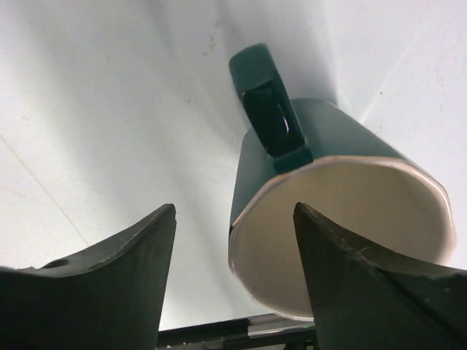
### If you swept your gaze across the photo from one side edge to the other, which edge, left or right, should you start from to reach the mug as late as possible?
left

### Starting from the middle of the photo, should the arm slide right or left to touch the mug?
right

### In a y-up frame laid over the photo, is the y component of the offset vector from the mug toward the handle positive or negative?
positive

